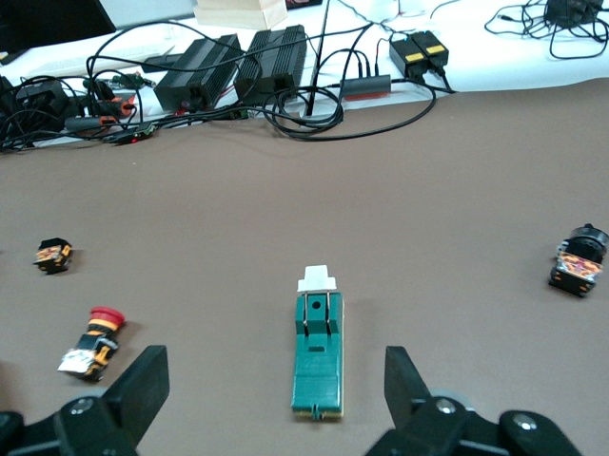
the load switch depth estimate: 34.2 cm
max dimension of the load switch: 14.2 cm
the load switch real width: 4.5 cm
